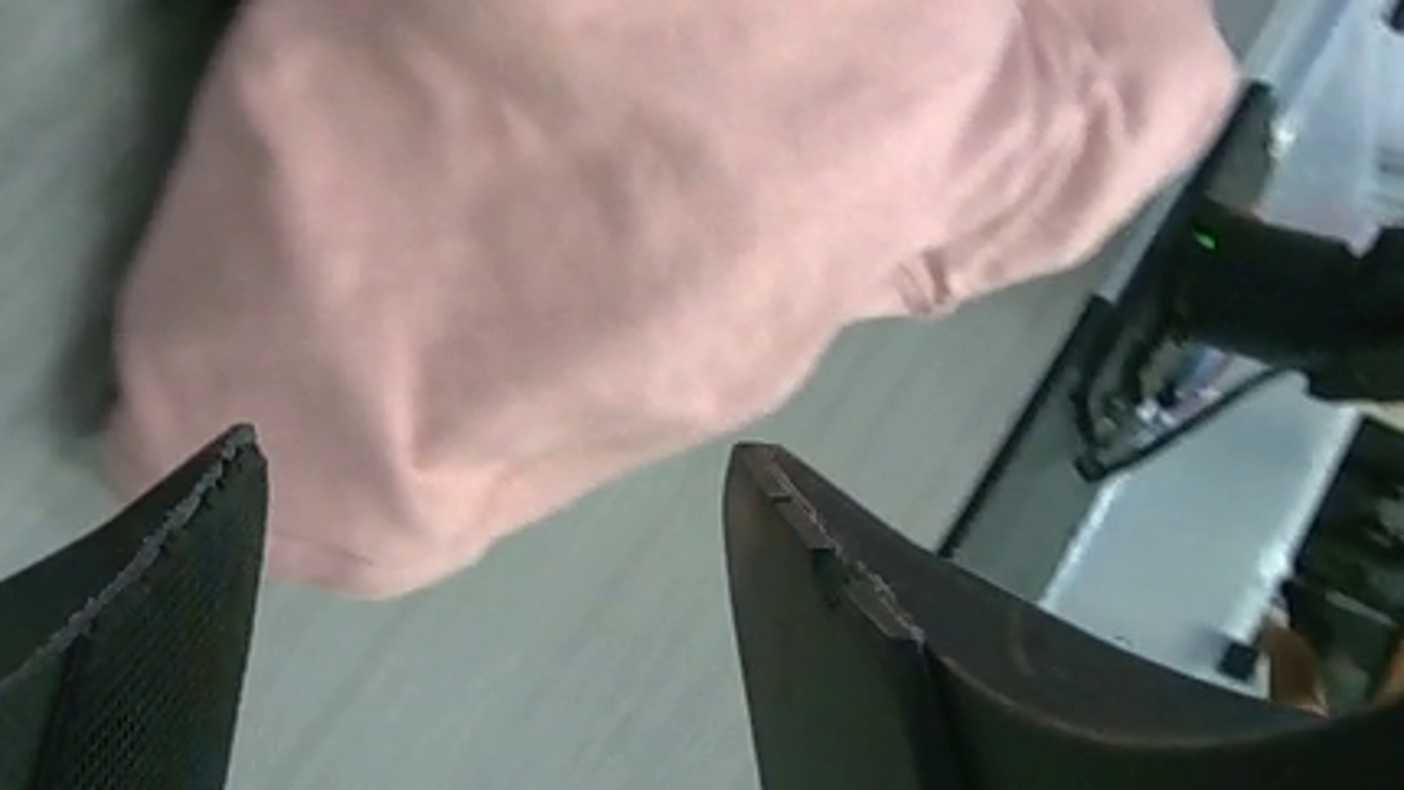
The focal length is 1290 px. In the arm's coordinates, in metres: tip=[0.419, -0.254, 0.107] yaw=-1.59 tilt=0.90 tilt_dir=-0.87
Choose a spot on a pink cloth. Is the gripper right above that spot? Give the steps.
Pink cloth: pixel (736, 8)
Spot straight below the gripper: (179, 298)
Gap right in the picture ≈ 0.070 m
Gap up in the picture ≈ 0.043 m
Picture right, in the arm's axes = (cos(yaw), sin(yaw)) = (cos(-1.59), sin(-1.59)) = (-0.019, -1.000)
Picture up, in the arm's axes = (-sin(yaw), cos(yaw)) = (1.000, -0.019)
Move = gap right × picture right + gap up × picture up = 0.070 × (-0.019, -1.000) + 0.043 × (1.000, -0.019) = (0.042, -0.071) m
New position = tip + move = (0.419, -0.254) + (0.042, -0.071) = (0.461, -0.325) m
Length of the move = √(0.042² + (-0.071)²) = 0.082 m
Lined up (within 0.02 m)? 0.082 ≥ 0.02, so no
